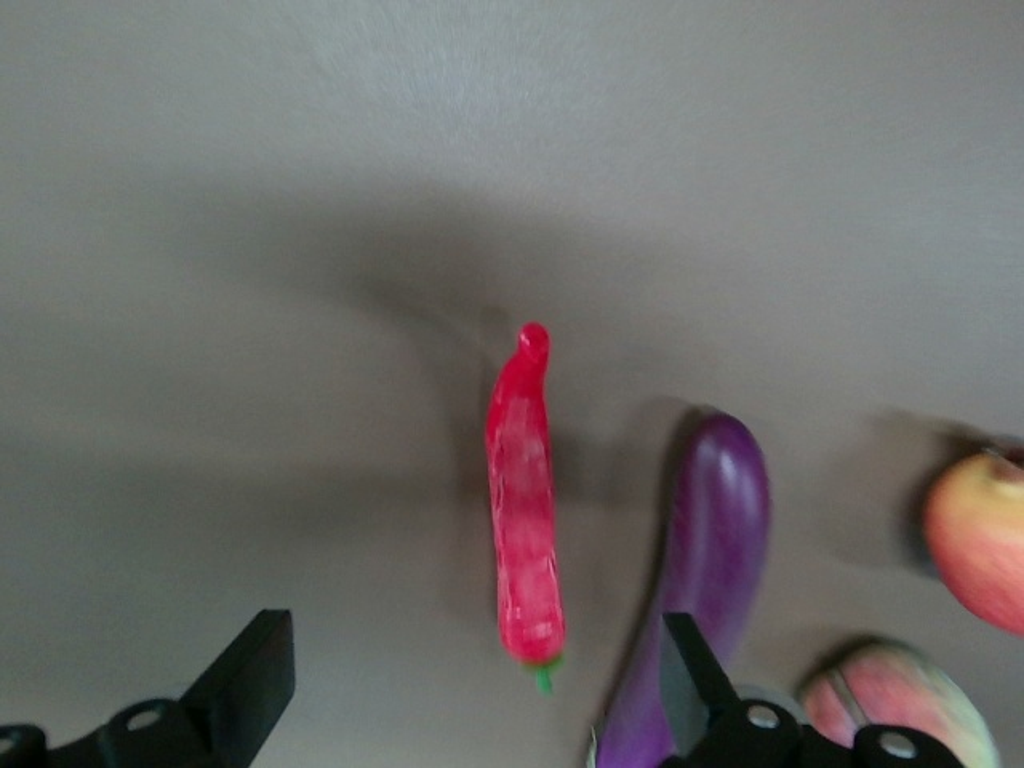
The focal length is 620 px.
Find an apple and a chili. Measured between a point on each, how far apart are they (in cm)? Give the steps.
Apple: pixel (980, 536), depth ≈ 25.4 cm
Chili: pixel (527, 504), depth ≈ 24.1 cm
Difference across the image ≈ 18.8 cm
Depth difference = 25.4 - 24.1 = 1.3 cm
Distance = sqrt(difference across the image^2 + depth difference^2) = sqrt(18.8^2 + 1.3^2) = 18.8 cm
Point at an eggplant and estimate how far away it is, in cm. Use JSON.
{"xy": [704, 576], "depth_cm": 25.5}
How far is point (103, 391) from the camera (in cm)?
22.9
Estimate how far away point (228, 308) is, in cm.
22.4
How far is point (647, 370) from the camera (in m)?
0.252
